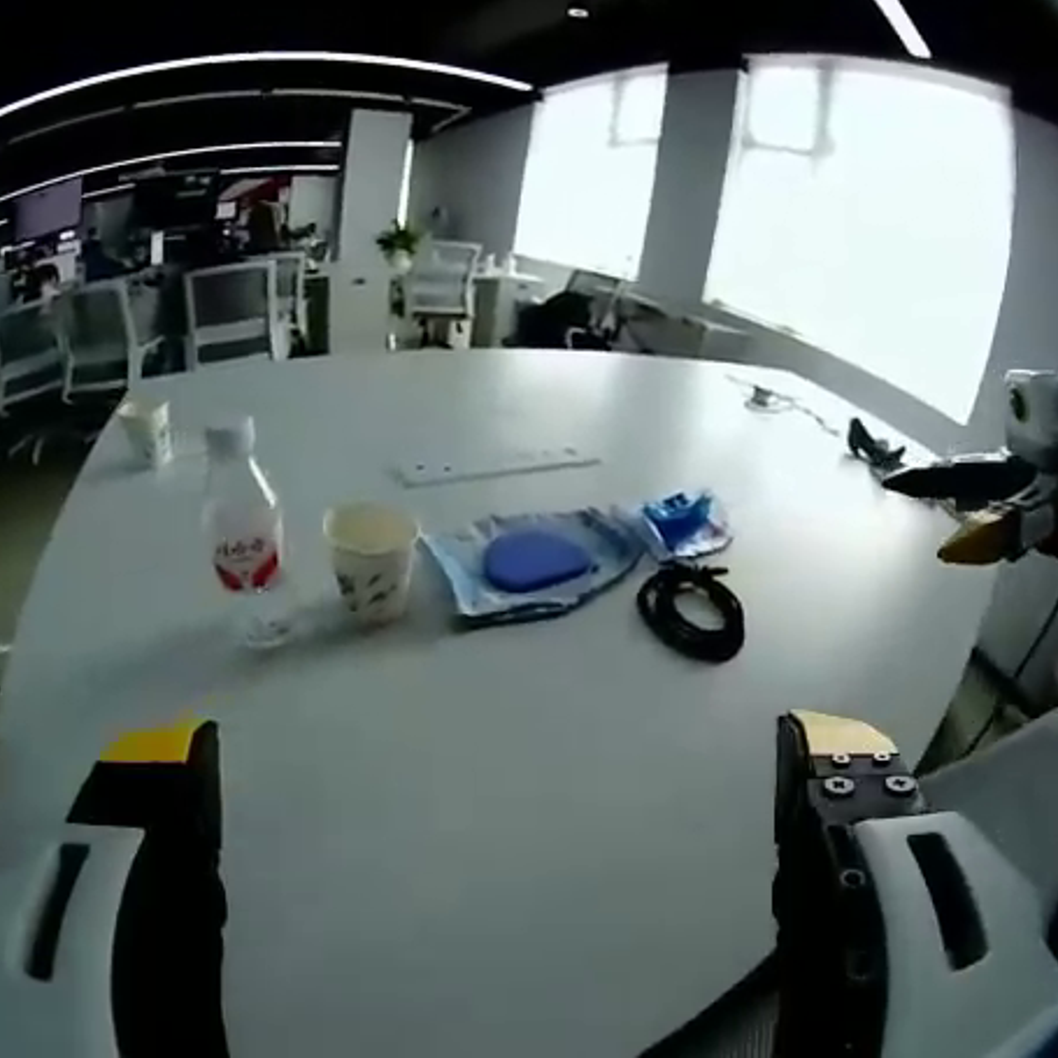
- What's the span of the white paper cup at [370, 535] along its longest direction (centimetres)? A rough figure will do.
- Measured end to end, the white paper cup at [370, 535] is approximately 9 centimetres.
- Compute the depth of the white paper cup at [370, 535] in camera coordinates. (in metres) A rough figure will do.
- The depth of the white paper cup at [370, 535] is 0.39 metres.
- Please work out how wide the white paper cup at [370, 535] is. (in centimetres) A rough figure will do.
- To fit around the white paper cup at [370, 535], the fingers should spread 6 centimetres.
